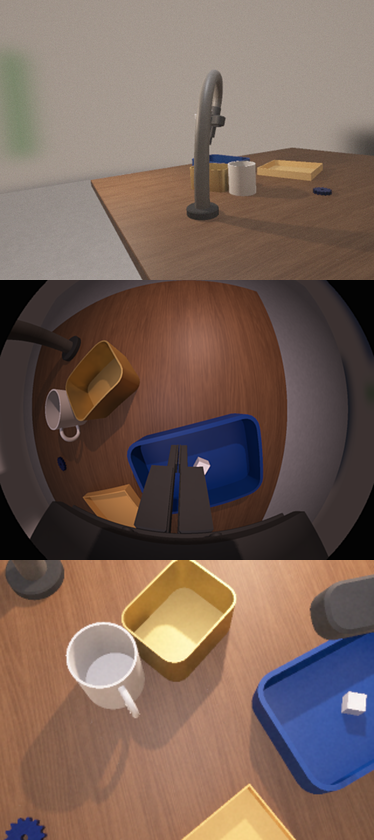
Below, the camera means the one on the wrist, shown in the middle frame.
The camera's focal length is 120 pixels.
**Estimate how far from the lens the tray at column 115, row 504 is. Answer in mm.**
272 mm

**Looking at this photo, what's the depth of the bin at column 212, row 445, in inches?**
10.1 in

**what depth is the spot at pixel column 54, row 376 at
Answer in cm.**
24.0 cm

